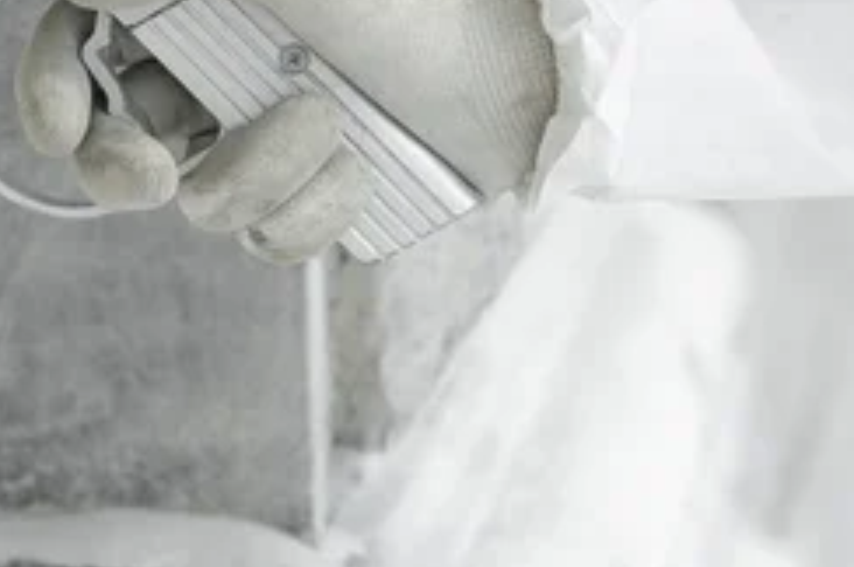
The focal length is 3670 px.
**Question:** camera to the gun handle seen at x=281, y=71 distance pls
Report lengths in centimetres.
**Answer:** I'd estimate 113.4 centimetres.

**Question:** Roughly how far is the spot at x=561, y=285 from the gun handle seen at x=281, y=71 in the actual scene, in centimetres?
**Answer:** Around 44.7 centimetres.

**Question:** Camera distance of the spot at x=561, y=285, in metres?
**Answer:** Roughly 1.545 metres from the viewpoint.

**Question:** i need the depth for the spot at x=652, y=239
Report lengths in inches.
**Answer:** That's 61.9 inches.

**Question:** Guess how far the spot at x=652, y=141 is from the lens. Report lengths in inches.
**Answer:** The depth is 44.1 inches.

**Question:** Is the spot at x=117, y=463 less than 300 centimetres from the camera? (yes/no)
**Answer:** yes

